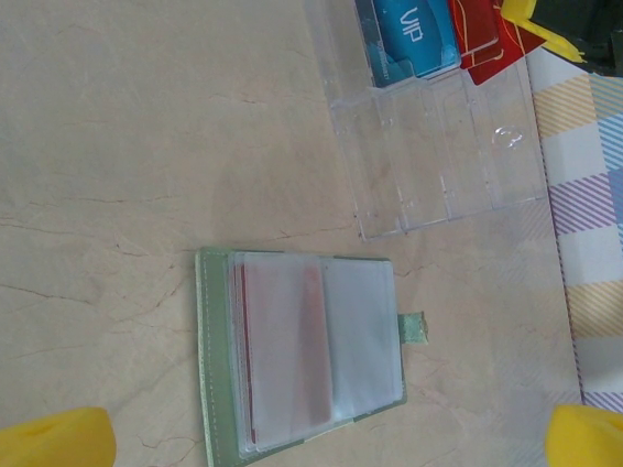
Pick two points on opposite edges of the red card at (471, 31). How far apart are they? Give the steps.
True span: about 2.5 cm
Edges: (456, 35), (497, 26)
Span in pixels = sqrt((497 - 456)^2 + (35 - 26)^2) = 42 px
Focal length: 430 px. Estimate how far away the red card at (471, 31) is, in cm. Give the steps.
Depth = focal length * true span / span in pixels = 430 * 2.5 / 42 = 25.6 cm
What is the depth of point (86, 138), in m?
0.178
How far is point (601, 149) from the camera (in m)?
0.700
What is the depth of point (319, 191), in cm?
28.1
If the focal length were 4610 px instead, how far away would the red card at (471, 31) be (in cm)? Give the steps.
Depth = focal length * true span / span in pixels = 4610 * 2.5 / 42 = 274.4 cm
